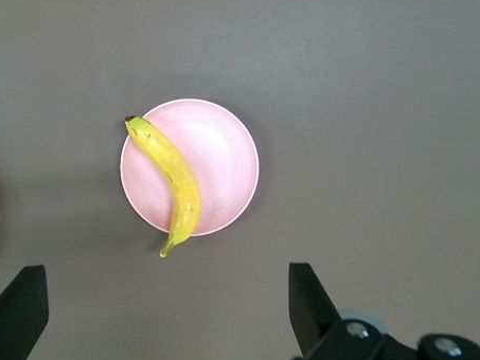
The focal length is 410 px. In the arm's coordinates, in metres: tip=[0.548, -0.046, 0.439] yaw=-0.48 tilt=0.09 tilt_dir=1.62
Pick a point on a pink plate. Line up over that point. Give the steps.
Pink plate: pixel (215, 142)
Spot straight below the gripper: (199, 152)
Gap right in the picture ~ 0.024 m
Gap up in the picture ~ 0.015 m
Picture right, in the arm's axes = (cos(yaw), sin(yaw)) = (cos(-0.48), sin(-0.48)) = (0.887, -0.462)
Picture up, in the arm's axes = (-sin(yaw), cos(yaw)) = (0.462, 0.887)
Move = gap right * picture right + gap up * picture up = 0.024 * (0.887, -0.462) + 0.015 * (0.462, 0.887) = (0.028, 0.002) m
Goal = tip + move = (0.548, -0.046) + (0.028, 0.002) = (0.576, -0.044) m
Length of the move = sqrt(0.028**2 + 0.002**2) = 0.028 m
Already lined up (within 0.02 m)? 0.028 >= 0.02, so no
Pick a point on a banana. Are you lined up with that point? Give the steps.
Banana: pixel (152, 141)
Spot straight below the gripper: (199, 152)
Gap right in the picture ~ -0.063 m
Gap up in the picture ~ 0.021 m
Picture right, in the arm's axes = (cos(yaw), sin(yaw)) = (cos(-0.48), sin(-0.48)) = (0.887, -0.462)
Picture up, in the arm's axes = (-sin(yaw), cos(yaw)) = (0.462, 0.887)
Move = gap right * picture right + gap up * picture up = -0.063 * (0.887, -0.462) + 0.021 * (0.462, 0.887) = (-0.046, 0.048) m
Goal = tip + move = (0.548, -0.046) + (-0.046, 0.048) = (0.502, 0.002) m
Length of the move = sqrt((-0.046)**2 + 0.048**2) = 0.066 m
Lined up (within 0.02 m)? 0.066 >= 0.02, so no
